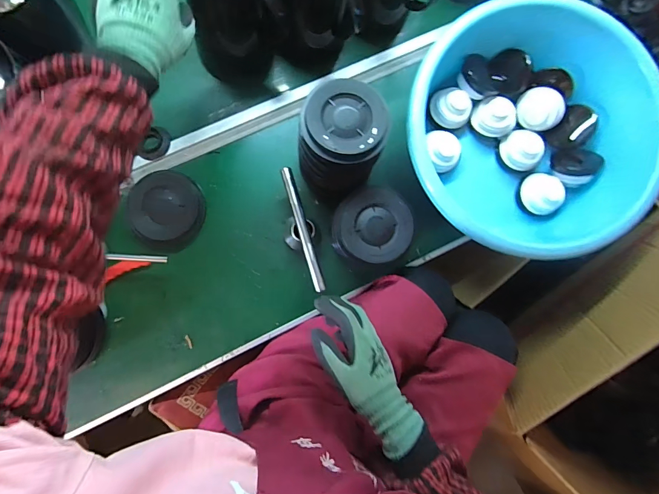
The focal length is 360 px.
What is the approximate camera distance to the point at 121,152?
32.7cm

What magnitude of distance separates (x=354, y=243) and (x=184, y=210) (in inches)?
11.24

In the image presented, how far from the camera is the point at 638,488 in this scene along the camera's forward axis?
0.72 metres

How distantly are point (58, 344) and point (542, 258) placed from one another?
56.0 cm

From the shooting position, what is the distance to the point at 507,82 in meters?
0.61

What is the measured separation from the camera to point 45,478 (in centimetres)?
17.8

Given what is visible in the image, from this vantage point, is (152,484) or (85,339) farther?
(85,339)

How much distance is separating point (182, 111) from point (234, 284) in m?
0.30

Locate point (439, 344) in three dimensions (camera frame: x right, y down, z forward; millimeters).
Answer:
(168, 150, 571)

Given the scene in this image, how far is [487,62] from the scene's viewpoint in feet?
2.03

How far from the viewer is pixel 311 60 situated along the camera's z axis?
61.7cm

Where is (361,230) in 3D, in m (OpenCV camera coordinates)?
(0.047, -0.024, 0.544)

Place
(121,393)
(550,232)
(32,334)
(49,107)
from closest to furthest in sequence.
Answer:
(32,334), (49,107), (121,393), (550,232)

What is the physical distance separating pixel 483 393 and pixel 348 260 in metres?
0.28

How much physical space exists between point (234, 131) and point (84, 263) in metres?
0.37

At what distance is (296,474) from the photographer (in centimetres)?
29.2

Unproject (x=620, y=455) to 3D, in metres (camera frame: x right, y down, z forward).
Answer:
(0.554, 0.397, 0.725)

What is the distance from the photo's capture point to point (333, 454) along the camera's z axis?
14.70 inches

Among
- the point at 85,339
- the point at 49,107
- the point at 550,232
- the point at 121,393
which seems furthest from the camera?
the point at 550,232

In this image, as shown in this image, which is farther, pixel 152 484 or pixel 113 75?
pixel 113 75

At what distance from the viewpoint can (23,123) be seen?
0.27 m

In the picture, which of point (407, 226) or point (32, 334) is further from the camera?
point (407, 226)

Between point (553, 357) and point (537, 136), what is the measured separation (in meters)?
0.37
